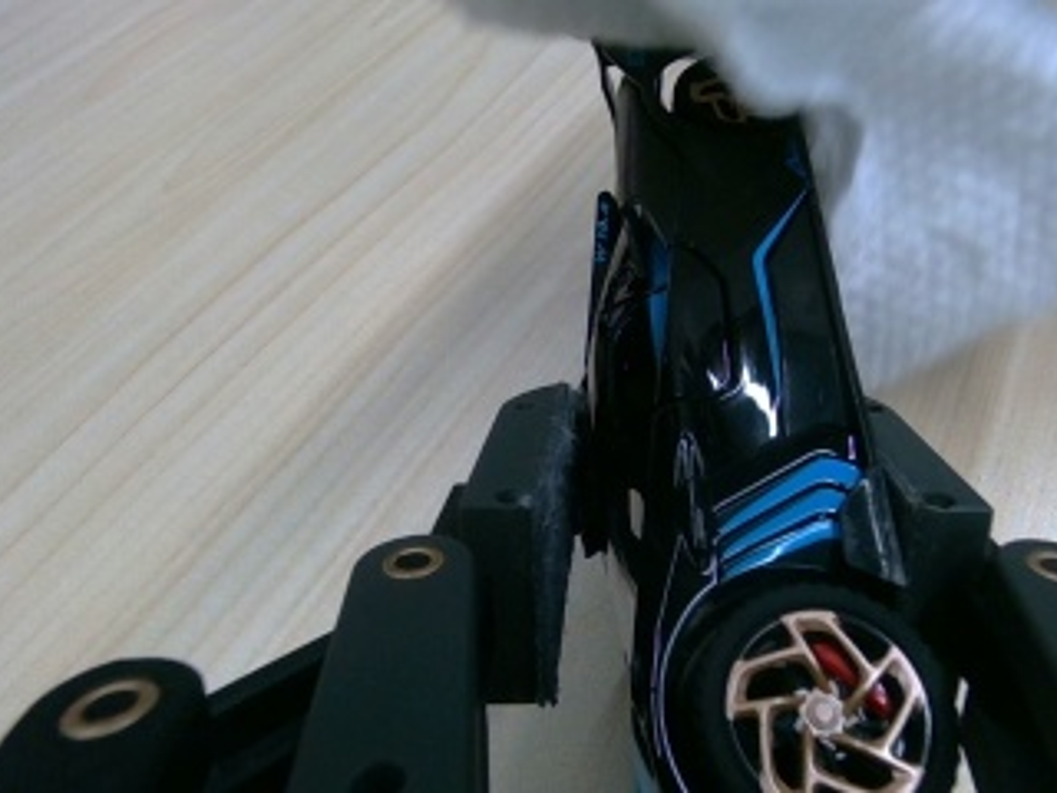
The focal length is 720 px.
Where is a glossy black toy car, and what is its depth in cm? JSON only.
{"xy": [791, 688], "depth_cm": 6.6}
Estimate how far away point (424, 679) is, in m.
0.055
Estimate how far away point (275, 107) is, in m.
0.236
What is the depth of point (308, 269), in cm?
19.1
